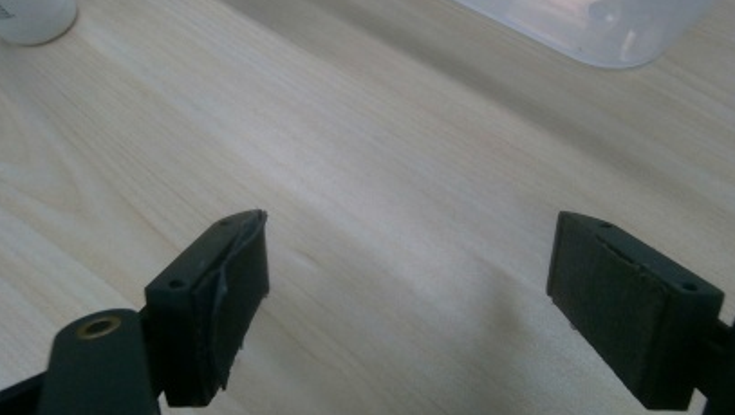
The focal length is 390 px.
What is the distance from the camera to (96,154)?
0.137m

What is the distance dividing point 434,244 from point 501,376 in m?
0.042

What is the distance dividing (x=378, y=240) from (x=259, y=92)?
0.236 ft

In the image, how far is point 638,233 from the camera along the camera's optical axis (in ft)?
0.411

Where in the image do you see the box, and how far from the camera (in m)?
(586, 20), 0.157 m

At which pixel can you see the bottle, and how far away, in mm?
(24, 11), 146 mm

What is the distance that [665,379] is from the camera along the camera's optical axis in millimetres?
65

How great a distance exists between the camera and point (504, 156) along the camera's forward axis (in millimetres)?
135

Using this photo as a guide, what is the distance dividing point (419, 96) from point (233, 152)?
7.0 centimetres

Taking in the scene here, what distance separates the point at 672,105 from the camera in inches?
5.61

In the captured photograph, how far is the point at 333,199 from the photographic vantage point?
130 millimetres

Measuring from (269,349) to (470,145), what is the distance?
0.093 metres

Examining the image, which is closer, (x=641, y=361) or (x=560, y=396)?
(x=641, y=361)

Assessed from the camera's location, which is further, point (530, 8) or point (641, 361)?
point (530, 8)

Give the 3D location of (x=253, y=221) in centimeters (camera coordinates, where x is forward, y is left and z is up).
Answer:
(8.7, 2.5, -0.3)

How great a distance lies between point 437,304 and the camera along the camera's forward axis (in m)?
0.118

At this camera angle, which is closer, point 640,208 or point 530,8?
point 640,208

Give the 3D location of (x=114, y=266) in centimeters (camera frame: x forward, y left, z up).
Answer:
(12.3, 7.9, -1.8)

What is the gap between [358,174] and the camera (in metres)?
0.133
